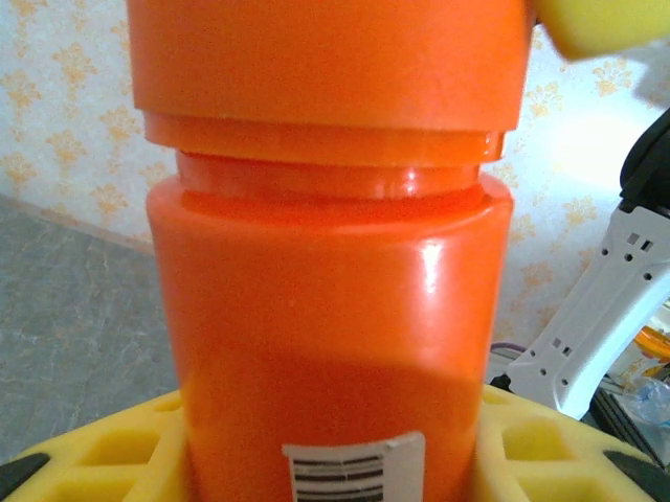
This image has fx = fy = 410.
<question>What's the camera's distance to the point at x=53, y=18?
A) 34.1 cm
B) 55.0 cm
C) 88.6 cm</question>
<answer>B) 55.0 cm</answer>
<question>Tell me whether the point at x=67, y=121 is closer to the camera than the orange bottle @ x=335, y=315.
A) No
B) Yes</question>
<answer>A) No</answer>
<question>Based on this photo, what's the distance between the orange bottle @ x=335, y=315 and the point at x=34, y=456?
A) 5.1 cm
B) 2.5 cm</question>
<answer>A) 5.1 cm</answer>
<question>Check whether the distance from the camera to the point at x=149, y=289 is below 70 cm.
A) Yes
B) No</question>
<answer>A) Yes</answer>
